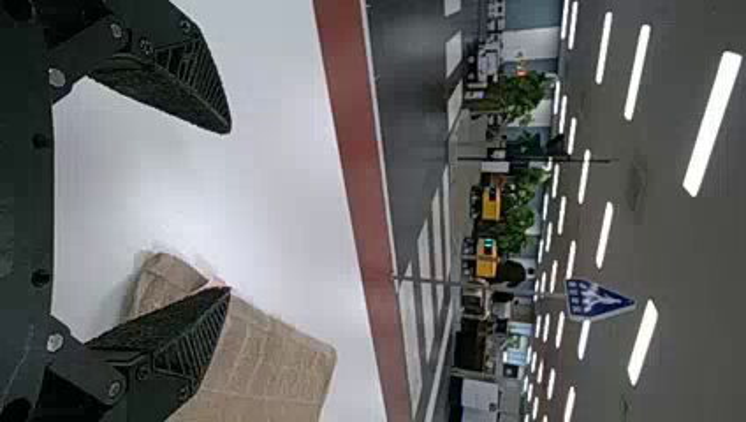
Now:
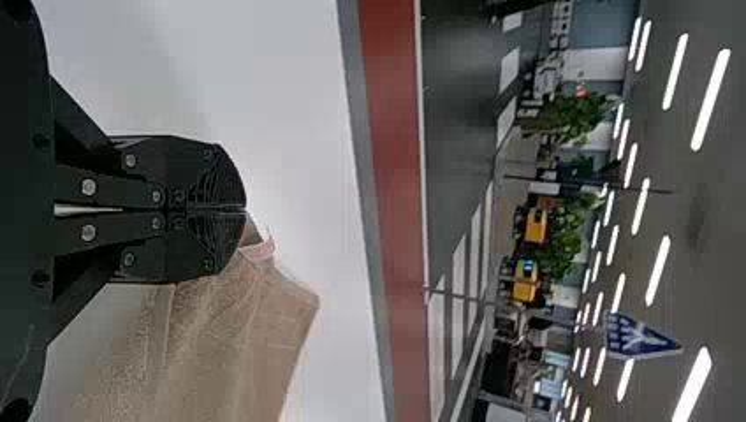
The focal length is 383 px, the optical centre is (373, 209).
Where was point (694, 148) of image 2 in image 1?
[627, 118]
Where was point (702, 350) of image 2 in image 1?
[649, 302]
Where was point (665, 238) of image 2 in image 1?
[608, 204]
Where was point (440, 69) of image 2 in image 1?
[390, 56]
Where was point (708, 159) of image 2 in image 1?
[640, 127]
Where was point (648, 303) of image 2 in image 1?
[598, 266]
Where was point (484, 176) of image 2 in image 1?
[440, 160]
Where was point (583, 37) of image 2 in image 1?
[518, 19]
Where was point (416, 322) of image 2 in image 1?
[389, 311]
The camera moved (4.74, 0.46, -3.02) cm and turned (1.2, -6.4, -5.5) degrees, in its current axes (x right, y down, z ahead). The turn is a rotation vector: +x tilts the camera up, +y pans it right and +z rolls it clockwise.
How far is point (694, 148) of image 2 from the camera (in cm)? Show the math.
Match in image 1: (627, 118)
Lens distortion: small
Corrected for the turn = (627, 118) rotated by (-1.2, 6.4, 5.5) degrees = (701, 148)
Parallax in x = 701 - 694 = 7 px, too small to triangulate
Estimated depth ≈ 519.2 cm
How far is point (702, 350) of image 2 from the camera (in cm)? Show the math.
Match in image 1: (649, 302)
Lens distortion: small
Corrected for the turn = (649, 302) rotated by (-1.2, 6.4, 5.5) degrees = (710, 351)
Parallax in x = 710 - 702 = 8 px, too small to triangulate
Estimated depth ≈ 399.9 cm
